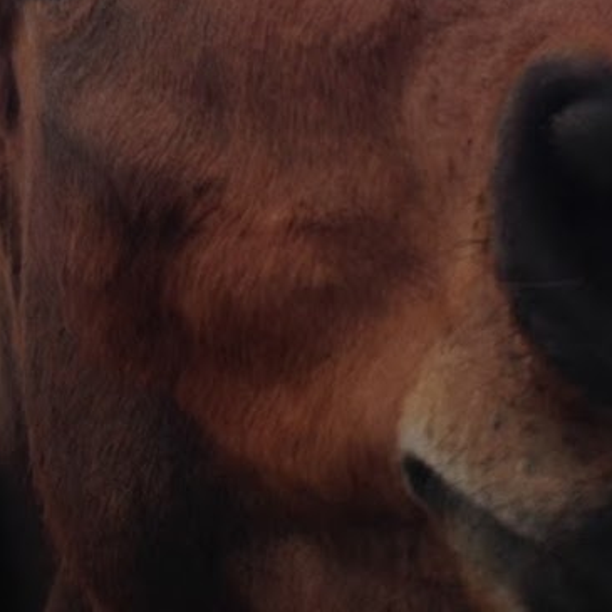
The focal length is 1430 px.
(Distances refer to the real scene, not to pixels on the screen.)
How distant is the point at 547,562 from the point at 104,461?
0.92 m

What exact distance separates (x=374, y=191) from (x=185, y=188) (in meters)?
0.37

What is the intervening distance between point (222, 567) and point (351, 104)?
726mm

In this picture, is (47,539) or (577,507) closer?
(577,507)

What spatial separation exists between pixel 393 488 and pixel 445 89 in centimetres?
49

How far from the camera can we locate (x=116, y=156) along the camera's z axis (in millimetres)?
2151

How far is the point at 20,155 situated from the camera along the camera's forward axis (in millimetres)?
2554

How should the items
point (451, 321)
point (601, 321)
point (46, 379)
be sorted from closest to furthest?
1. point (601, 321)
2. point (451, 321)
3. point (46, 379)

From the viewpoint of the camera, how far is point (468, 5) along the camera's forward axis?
1.70m

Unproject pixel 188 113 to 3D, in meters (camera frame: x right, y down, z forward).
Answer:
(-0.17, -0.28, 2.07)

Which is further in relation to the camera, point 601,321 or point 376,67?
point 376,67

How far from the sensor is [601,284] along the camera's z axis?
136cm

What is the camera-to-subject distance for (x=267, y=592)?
2.08 metres

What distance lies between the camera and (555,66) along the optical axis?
57.1 inches

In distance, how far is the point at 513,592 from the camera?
1539 mm

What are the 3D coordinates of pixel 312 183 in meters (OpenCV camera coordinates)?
(0.01, -0.16, 1.88)

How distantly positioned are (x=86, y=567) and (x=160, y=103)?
0.75 meters

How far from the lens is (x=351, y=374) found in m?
1.79

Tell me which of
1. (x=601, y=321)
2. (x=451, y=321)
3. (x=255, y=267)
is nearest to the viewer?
(x=601, y=321)

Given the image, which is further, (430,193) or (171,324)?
(171,324)

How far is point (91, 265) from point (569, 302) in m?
1.00

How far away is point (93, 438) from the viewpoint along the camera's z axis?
2.25 metres

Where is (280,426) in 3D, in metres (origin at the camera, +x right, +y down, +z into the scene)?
(-0.03, 0.16, 1.92)
